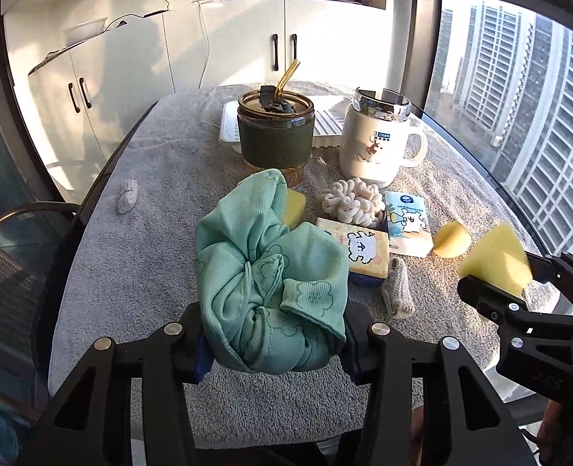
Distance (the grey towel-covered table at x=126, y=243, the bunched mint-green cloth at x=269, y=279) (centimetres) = 24.3
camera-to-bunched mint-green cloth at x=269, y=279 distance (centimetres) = 9.2
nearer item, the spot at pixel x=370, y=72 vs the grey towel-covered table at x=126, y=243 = grey towel-covered table at x=126, y=243
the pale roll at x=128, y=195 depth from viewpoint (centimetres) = 27.2
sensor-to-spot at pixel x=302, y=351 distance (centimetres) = 7.8
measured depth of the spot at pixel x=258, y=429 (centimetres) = 14.1
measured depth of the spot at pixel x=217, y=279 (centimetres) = 8.5
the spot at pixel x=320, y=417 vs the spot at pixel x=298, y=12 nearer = spot at pixel x=320, y=417
